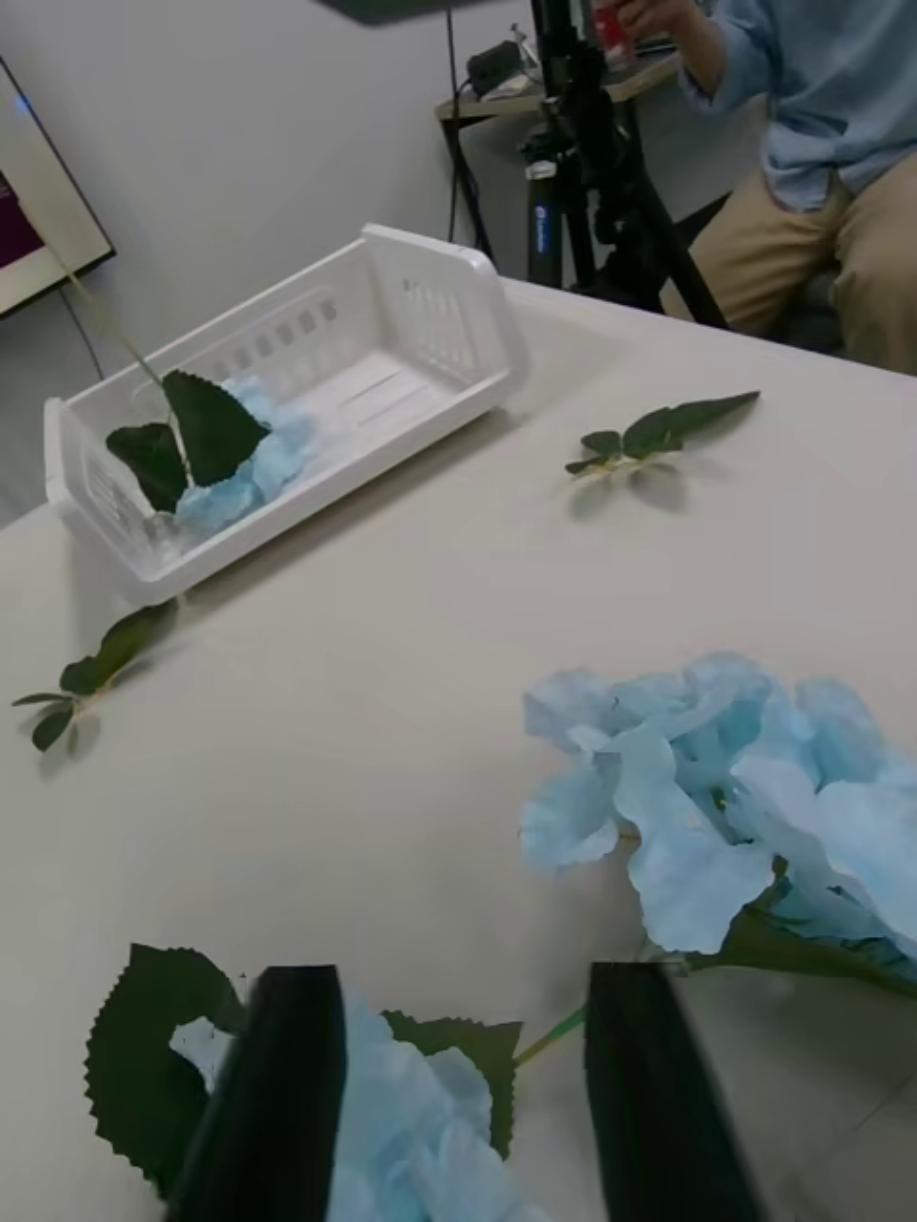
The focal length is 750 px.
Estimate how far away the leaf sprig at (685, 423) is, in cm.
52.7
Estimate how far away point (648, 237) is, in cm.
102.0
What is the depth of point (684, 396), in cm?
54.9
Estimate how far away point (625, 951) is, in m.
0.288
